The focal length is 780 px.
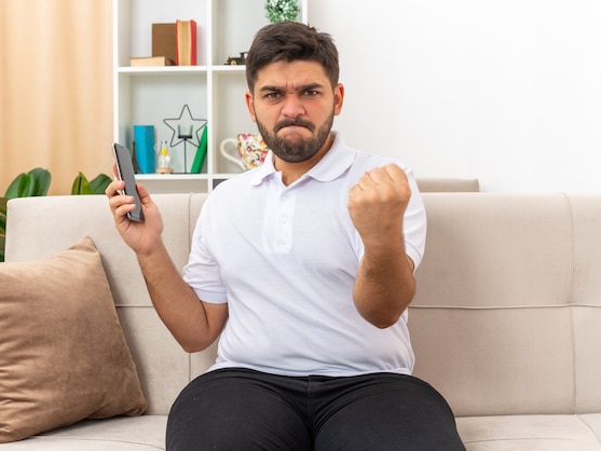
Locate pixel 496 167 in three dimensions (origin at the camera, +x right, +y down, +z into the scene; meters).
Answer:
(0.91, -0.27, 3.65)

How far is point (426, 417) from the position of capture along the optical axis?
1.26 m

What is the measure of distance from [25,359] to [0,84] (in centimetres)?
249

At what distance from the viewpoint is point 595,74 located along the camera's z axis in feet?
11.0

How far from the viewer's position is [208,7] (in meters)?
3.45

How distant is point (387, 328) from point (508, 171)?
2.36 metres

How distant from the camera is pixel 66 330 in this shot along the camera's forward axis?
1528mm

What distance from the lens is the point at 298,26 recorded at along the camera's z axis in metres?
1.59

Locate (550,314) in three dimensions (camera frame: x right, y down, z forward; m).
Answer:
(0.54, 0.19, 1.69)

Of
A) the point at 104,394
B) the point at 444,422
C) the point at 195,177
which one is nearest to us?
the point at 444,422

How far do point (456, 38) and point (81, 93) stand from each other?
1.80 metres

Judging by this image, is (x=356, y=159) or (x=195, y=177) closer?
(x=356, y=159)

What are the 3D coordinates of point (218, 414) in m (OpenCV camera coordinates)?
(-0.13, 0.31, 1.27)

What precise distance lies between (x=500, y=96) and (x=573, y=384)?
2.20 m

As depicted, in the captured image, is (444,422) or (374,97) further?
(374,97)

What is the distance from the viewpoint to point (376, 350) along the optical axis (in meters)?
1.44

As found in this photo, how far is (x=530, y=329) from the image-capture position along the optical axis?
5.52 feet

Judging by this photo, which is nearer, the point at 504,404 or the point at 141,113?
the point at 504,404

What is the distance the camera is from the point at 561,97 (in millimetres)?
3517

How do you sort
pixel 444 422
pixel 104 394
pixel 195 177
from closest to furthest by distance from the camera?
pixel 444 422 → pixel 104 394 → pixel 195 177

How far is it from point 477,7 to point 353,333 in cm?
259

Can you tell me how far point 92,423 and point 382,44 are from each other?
2.56 meters

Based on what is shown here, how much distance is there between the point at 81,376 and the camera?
153cm
